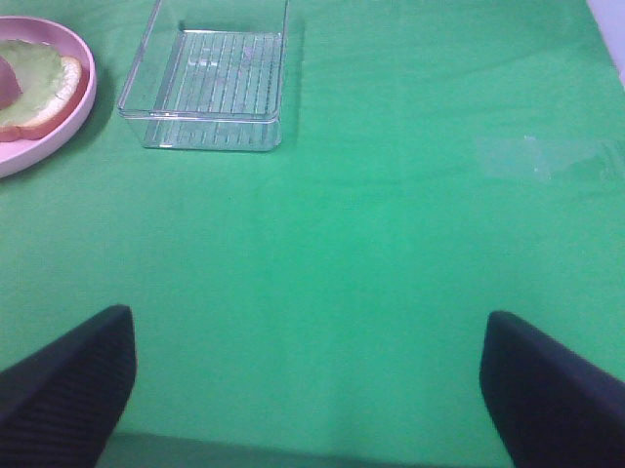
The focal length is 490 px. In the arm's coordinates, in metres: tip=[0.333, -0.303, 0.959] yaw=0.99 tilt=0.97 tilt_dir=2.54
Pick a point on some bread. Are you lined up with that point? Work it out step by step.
Bread: pixel (65, 97)
Going straight down, the gripper lands at: (294, 467)
Offset right in the image ≈ -0.204 m
Offset up in the image ≈ 0.292 m
Image right, in the arm's axes = (cos(yaw), sin(yaw)) = (cos(0.99), sin(0.99)) = (0.549, 0.836)
Image up, in the arm's axes = (-sin(yaw), cos(yaw)) = (-0.836, 0.549)
Move = offset right × image right + offset up × image up = -0.204 × (0.549, 0.836) + 0.292 × (-0.836, 0.549) = (-0.356, -0.010) m
Goal = tip + move = (0.333, -0.303) + (-0.356, -0.010) = (-0.023, -0.313) m
Distance to move = √((-0.356)² + (-0.010)²) = 0.356 m
Lined up (within 0.02 m)? 0.356 ≥ 0.02, so no
